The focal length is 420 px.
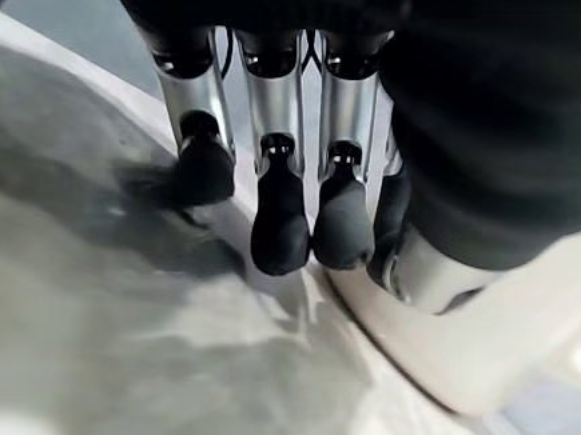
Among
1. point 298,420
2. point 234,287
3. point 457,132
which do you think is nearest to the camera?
point 457,132

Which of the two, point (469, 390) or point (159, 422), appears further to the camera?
point (469, 390)

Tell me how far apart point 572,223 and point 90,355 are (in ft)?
0.27

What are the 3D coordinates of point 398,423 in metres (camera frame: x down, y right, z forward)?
(0.069, 0.036, 0.138)

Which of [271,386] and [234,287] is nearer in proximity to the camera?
[271,386]

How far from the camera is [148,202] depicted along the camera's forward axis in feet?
0.42

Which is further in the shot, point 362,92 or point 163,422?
point 362,92

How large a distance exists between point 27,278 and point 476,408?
19.8 centimetres

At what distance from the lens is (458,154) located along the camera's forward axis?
70 mm

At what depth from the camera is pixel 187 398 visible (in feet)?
0.24

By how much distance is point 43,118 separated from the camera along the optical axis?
0.404 feet

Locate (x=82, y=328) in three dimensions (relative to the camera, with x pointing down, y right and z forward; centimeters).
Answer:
(1.8, -3.3, 7.0)

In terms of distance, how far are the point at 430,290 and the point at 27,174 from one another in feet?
0.33

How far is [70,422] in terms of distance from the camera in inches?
2.19

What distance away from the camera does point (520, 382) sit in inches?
7.38

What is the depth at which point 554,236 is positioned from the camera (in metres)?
0.08

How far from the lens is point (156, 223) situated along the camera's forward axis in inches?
4.77

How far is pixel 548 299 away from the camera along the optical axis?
172 mm

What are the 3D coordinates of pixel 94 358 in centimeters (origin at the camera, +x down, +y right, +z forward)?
(2.1, -3.0, 6.7)

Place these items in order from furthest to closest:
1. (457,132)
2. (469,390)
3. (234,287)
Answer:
(469,390)
(234,287)
(457,132)

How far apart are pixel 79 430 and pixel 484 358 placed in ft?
0.57

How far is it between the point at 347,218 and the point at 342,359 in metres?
0.05

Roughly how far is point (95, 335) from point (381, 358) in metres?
0.14
